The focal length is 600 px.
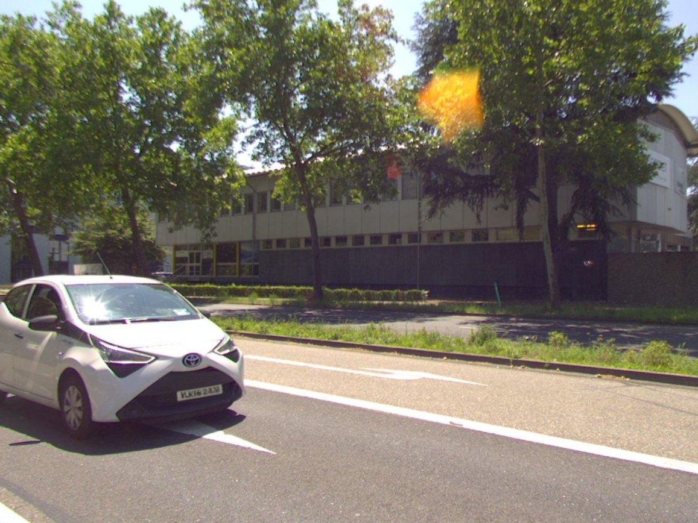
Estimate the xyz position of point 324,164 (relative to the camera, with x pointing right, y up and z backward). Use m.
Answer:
(-1.10, 4.41, -28.49)

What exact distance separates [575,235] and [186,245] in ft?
108

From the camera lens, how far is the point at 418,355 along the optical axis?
1046 cm

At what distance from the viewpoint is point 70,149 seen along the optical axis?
2930cm

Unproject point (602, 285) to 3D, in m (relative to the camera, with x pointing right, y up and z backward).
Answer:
(12.10, -1.14, -27.70)

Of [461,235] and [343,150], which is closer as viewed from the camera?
[343,150]

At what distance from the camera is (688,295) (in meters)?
25.2

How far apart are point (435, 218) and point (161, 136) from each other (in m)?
14.5

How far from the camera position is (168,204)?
3280 cm

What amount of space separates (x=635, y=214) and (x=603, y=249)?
7.53 ft

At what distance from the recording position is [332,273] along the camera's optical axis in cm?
4004

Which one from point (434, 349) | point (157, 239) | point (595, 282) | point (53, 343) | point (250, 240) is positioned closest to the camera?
point (53, 343)

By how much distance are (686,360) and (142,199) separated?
2880 cm

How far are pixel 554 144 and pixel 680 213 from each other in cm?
1767

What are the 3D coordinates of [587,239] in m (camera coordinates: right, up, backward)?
(11.57, 1.05, -28.35)

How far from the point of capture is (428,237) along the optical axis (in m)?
34.8

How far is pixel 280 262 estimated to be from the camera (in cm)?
4353

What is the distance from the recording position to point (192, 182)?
33.4 metres

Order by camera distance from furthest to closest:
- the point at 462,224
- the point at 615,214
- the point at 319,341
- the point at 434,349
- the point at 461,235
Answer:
the point at 461,235 > the point at 462,224 > the point at 615,214 > the point at 319,341 > the point at 434,349

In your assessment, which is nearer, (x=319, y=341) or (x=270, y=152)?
(x=319, y=341)

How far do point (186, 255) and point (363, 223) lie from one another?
68.8 feet

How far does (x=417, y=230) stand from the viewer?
1366 inches

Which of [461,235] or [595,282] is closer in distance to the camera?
[595,282]
